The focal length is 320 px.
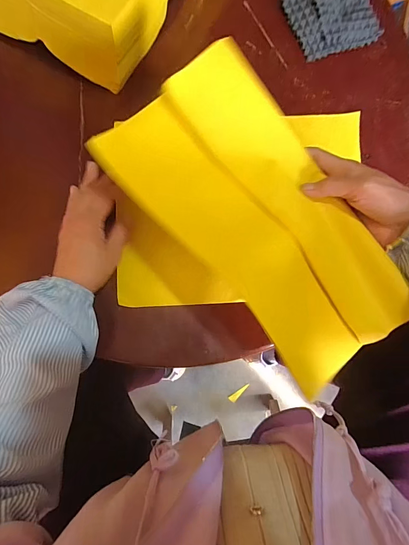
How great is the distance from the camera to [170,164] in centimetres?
33.3

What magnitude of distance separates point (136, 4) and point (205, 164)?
222mm

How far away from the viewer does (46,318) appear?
1.045ft

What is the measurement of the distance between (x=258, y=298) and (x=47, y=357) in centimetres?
21.9

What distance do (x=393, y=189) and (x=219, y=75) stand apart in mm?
205

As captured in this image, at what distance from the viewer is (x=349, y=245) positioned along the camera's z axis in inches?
13.91

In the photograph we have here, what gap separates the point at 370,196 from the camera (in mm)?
325

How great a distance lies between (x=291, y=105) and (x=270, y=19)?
0.457 feet

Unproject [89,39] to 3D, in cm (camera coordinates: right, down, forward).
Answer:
(-14.0, -28.0, 40.1)

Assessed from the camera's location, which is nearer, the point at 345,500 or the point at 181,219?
the point at 345,500

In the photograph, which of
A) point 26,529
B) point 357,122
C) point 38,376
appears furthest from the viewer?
point 357,122

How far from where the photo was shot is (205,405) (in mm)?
887

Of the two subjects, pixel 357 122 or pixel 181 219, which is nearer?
pixel 181 219

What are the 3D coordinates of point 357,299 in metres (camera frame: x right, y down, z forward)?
(0.169, 0.031, 0.354)

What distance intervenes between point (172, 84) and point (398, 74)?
1.272 ft

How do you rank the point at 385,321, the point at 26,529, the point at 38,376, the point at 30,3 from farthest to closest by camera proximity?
the point at 30,3 > the point at 385,321 > the point at 38,376 > the point at 26,529

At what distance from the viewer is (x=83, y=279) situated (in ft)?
1.183

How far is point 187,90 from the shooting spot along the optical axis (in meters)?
0.331

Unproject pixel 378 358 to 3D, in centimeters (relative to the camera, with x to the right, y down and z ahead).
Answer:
(27.8, 14.0, 50.6)

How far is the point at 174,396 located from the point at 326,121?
0.740 metres

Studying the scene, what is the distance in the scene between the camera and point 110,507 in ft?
0.726

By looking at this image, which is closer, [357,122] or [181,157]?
[181,157]

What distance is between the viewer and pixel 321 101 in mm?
497
